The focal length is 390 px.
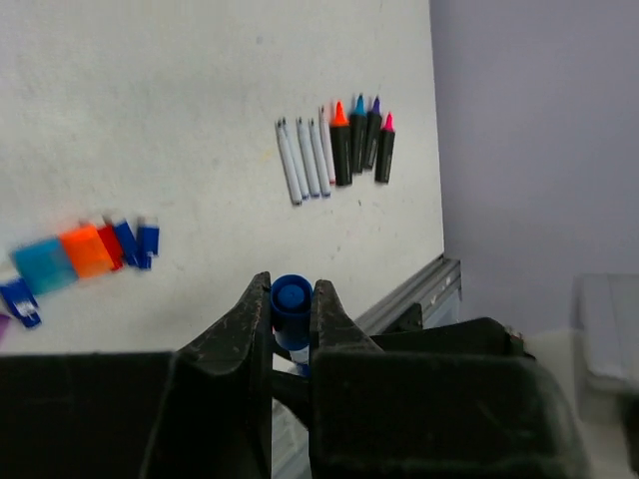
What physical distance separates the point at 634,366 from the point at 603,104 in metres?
0.628

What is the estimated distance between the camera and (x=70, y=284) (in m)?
0.250

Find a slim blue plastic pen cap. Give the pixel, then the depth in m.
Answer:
(292, 297), 0.123 m

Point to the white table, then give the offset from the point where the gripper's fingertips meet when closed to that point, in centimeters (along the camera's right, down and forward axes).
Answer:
[200, 100], offset (-8.9, -13.7, 17.9)

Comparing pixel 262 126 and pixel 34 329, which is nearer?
pixel 34 329

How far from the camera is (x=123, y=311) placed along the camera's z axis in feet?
0.954

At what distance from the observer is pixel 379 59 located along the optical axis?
21.08 inches

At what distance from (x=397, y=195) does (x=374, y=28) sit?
23.2 centimetres

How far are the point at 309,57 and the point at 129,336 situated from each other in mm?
333

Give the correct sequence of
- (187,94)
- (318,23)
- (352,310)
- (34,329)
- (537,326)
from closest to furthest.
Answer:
(34,329) → (187,94) → (318,23) → (352,310) → (537,326)

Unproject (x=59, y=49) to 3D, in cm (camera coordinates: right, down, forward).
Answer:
(-16.2, -12.4, 24.8)

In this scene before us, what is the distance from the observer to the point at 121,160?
11.12 inches

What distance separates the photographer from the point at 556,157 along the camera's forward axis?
639 millimetres

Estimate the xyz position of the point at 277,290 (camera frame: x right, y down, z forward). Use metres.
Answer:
(-0.011, 0.015, 0.127)

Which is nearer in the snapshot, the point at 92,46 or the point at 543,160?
the point at 92,46

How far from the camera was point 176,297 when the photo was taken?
1.061 ft

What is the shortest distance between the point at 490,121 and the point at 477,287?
328 millimetres

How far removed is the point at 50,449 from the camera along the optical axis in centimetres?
3.0

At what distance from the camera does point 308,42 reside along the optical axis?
1.392ft
